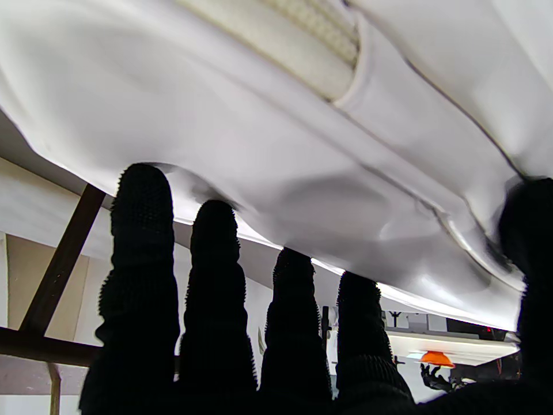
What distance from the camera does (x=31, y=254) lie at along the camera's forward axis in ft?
1.173

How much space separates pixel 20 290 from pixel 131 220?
369 mm

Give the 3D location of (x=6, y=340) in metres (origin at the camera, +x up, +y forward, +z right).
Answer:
(-0.077, 0.172, -0.157)

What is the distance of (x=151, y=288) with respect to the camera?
78mm

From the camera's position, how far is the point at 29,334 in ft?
0.609

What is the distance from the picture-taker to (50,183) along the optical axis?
1.144 feet

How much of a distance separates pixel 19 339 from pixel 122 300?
0.165 m

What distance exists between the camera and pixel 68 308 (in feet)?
1.274

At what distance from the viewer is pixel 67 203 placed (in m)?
0.385

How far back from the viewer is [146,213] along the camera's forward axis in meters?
0.082

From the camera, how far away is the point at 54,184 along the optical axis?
1.154ft

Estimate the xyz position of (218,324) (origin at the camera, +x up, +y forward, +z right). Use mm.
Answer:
(-31, 84, -16)

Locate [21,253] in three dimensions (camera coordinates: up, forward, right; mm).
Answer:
(-54, 347, -296)

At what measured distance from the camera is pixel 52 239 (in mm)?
385
